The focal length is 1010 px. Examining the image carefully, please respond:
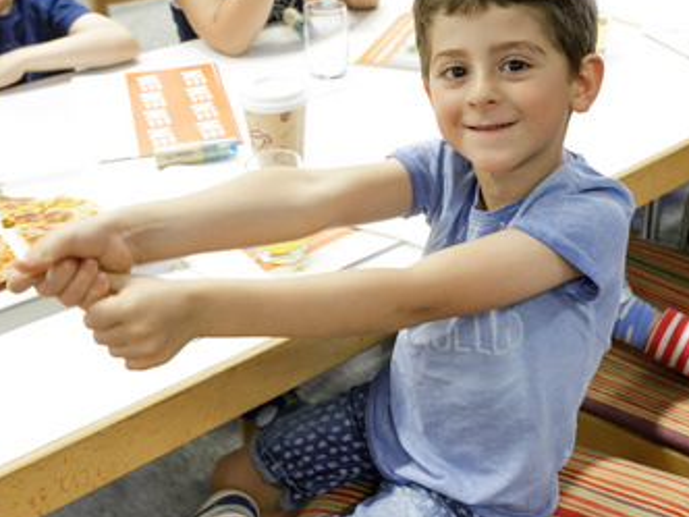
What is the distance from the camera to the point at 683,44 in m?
1.81

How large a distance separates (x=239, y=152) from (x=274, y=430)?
1.38 ft

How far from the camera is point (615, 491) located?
1242 millimetres

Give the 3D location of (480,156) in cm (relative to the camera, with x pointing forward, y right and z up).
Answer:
(106, 14, 11)

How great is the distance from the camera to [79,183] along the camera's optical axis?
146 centimetres

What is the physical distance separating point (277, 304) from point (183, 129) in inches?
29.0

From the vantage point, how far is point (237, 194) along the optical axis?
1.09 m

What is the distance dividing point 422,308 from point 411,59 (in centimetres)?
94

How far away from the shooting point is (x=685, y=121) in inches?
60.2

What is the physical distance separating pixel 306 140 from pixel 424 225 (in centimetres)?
33

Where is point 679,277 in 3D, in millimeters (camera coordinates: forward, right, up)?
(1646, 563, -34)

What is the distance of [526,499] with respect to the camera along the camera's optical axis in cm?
114

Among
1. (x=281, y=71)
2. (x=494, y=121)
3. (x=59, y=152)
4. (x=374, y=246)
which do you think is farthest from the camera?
(x=281, y=71)

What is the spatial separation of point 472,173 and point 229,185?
0.28 metres

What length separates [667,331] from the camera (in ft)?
4.70

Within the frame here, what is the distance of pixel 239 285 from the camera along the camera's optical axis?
897mm

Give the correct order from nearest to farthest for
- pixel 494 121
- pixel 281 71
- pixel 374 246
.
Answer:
1. pixel 494 121
2. pixel 374 246
3. pixel 281 71

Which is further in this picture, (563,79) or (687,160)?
(687,160)

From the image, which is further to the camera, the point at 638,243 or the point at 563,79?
the point at 638,243

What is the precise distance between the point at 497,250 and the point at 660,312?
57 cm

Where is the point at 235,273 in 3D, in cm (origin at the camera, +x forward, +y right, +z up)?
(123, -13, -1)

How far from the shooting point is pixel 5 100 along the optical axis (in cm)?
178

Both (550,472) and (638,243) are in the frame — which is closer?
(550,472)
